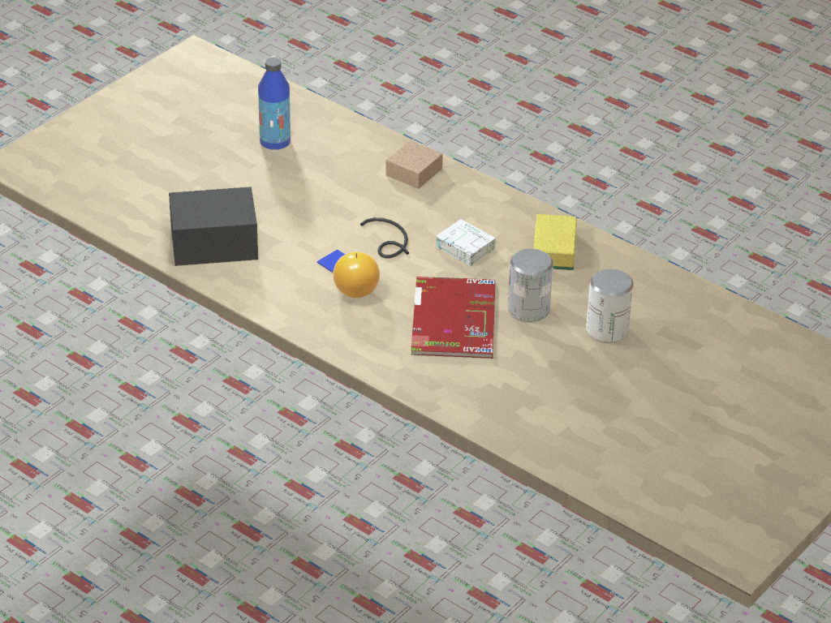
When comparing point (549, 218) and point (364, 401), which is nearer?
point (549, 218)

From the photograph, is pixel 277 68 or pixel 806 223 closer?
pixel 277 68

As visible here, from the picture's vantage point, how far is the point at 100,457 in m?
4.762

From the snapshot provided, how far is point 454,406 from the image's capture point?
3.788 meters

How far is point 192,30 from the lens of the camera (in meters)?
6.054

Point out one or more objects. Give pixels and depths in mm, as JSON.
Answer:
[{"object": "bottle", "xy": [274, 107], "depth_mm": 4290}, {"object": "box", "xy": [213, 225], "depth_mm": 4028}]

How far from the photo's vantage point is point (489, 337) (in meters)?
3.914

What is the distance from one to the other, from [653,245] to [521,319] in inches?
57.57

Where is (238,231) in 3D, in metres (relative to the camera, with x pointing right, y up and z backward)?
(-0.314, 0.141, -4.039)

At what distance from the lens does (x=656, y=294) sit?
4030 mm

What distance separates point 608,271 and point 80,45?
2.491 meters

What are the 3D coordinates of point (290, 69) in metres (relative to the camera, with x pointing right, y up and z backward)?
(-0.323, 0.628, -5.917)

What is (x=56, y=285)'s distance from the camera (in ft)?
17.082

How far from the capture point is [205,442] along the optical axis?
4805 millimetres

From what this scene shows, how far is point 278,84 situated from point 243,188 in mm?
261

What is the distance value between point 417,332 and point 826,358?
70.1 cm

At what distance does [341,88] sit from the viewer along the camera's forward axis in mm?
5850
